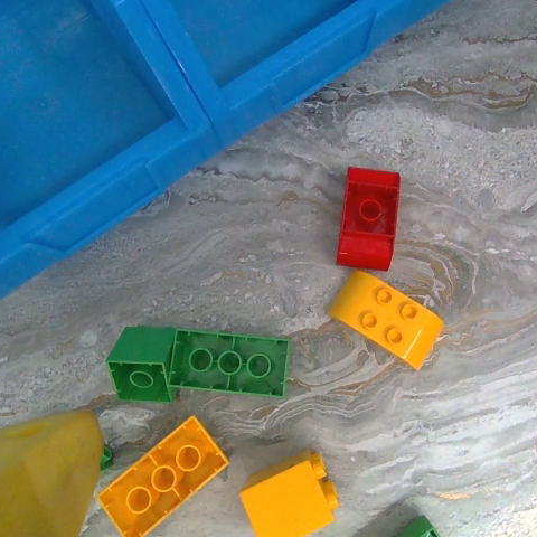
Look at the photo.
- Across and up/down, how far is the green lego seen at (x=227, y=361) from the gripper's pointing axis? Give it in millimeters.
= left by 49 / down by 81
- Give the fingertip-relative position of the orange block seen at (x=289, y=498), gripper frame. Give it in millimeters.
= left by 13 / down by 123 / forward by 77
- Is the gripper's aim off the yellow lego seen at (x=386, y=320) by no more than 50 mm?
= no
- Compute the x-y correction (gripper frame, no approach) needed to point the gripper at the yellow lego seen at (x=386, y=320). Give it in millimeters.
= right by 39 / down by 60
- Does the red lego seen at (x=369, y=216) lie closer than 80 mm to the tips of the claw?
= no
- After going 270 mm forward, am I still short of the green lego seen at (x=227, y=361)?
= no
